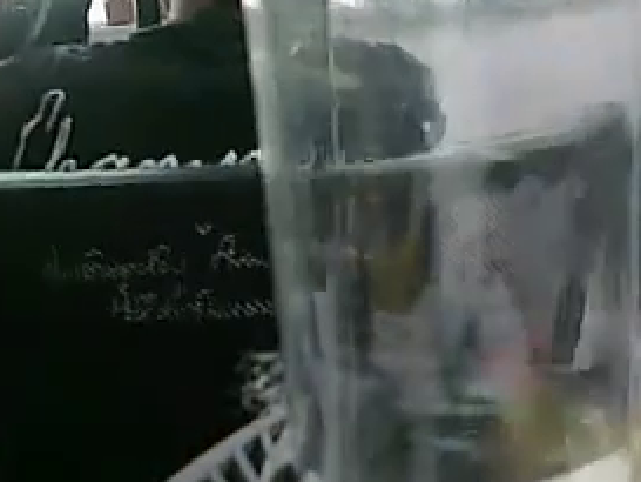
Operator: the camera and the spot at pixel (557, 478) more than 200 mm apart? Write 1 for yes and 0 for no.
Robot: 0
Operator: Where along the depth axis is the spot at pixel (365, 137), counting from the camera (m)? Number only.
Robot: 0.101
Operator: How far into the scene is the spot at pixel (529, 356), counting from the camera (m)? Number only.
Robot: 0.105
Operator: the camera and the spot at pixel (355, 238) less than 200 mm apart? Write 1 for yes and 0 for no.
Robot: 1
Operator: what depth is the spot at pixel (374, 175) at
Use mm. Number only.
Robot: 102
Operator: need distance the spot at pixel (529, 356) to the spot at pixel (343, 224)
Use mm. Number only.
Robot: 23
